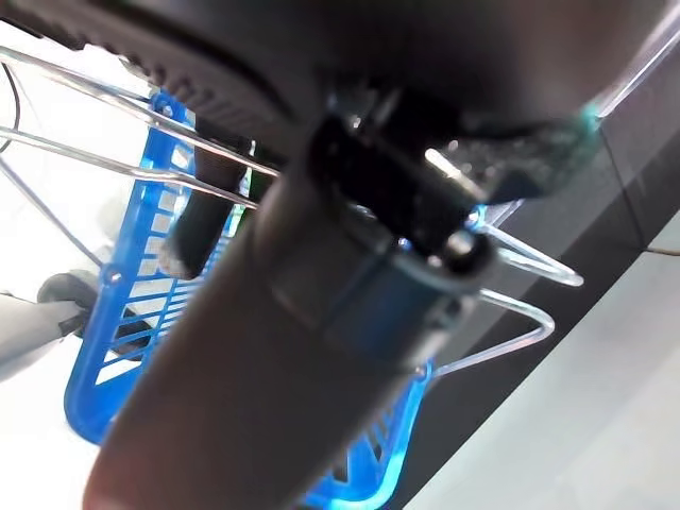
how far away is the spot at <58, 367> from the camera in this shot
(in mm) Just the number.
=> 492
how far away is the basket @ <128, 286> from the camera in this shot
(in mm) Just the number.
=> 222
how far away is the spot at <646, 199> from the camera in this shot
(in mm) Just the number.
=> 611
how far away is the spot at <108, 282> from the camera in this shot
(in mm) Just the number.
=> 212
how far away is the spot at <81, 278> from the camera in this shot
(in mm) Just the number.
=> 482
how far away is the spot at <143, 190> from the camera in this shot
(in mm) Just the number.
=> 211
